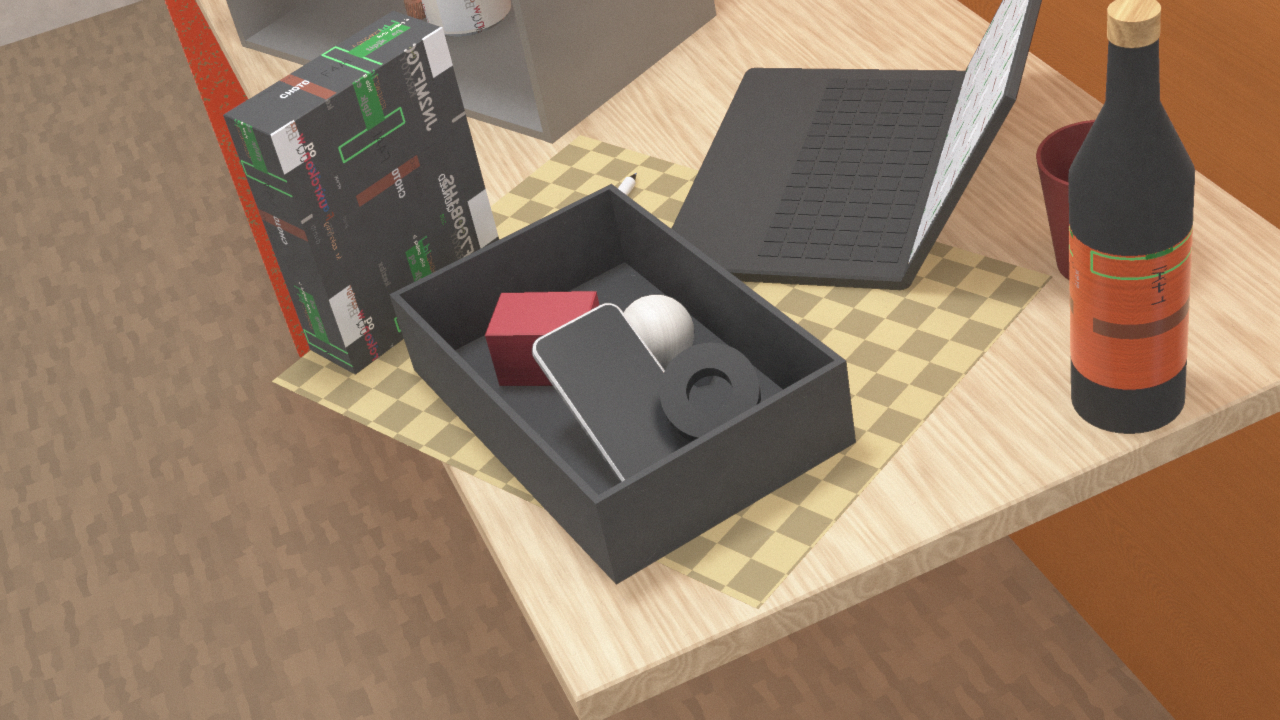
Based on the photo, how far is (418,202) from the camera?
4.403 feet

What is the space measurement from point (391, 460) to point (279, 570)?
259mm

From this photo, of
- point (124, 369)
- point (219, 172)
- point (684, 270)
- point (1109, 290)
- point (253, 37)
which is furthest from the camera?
point (219, 172)

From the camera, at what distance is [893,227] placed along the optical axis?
1.366m

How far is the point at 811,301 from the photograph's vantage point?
1.333 meters

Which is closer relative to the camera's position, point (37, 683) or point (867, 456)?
point (867, 456)

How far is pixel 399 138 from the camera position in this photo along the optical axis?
1305 millimetres

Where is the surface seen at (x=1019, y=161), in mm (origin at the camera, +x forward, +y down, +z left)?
(1430, -164, -313)

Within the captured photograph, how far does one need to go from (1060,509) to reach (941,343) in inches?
6.62

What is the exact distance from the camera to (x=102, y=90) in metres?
3.839

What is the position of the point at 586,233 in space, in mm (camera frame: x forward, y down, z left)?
(1371, -100, 42)

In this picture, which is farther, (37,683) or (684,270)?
(37,683)

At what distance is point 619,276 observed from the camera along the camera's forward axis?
1.394m

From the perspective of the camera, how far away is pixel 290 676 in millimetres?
2398

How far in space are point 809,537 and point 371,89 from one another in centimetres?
45.9

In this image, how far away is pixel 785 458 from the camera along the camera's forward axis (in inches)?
46.09

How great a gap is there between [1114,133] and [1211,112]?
1.838 feet
